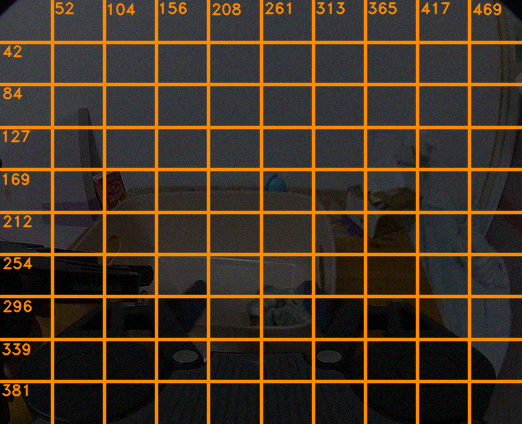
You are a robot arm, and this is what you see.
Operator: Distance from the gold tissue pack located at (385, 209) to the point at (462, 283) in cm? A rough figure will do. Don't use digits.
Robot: twenty-six centimetres
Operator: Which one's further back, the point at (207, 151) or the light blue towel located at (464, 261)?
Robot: the point at (207, 151)
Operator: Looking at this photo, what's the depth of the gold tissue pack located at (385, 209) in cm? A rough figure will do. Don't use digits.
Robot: thirty-nine centimetres
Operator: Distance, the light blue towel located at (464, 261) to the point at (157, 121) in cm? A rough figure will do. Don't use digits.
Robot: eighty-two centimetres
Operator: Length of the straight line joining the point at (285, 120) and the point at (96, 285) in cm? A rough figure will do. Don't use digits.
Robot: fifty-one centimetres
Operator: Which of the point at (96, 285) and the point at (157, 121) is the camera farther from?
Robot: the point at (157, 121)
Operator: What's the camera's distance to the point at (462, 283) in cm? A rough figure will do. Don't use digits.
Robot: thirty-seven centimetres
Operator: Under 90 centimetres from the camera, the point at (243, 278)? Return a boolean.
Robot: true
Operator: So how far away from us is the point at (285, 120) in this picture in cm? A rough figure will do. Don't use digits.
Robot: fifty-one centimetres
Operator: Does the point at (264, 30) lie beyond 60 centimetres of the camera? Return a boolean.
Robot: false
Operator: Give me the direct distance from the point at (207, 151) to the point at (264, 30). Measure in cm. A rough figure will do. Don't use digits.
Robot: thirty-three centimetres
